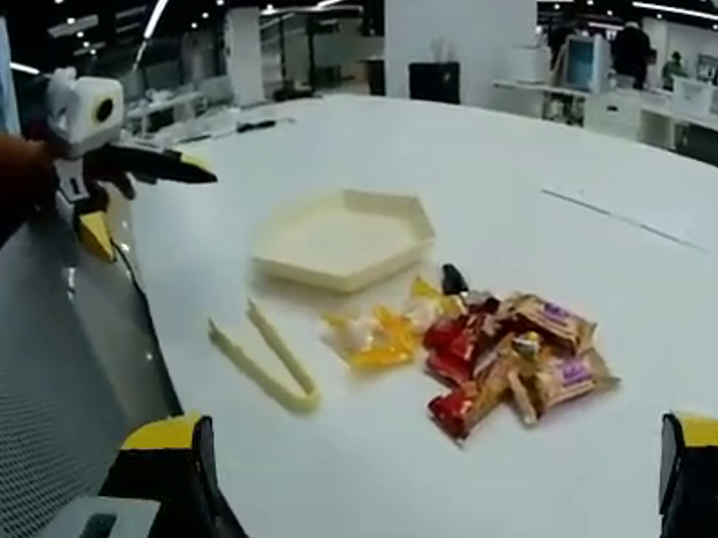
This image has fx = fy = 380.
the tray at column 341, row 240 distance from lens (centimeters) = 46.6
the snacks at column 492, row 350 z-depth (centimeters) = 27.3
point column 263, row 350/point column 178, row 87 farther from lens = point column 178, row 87
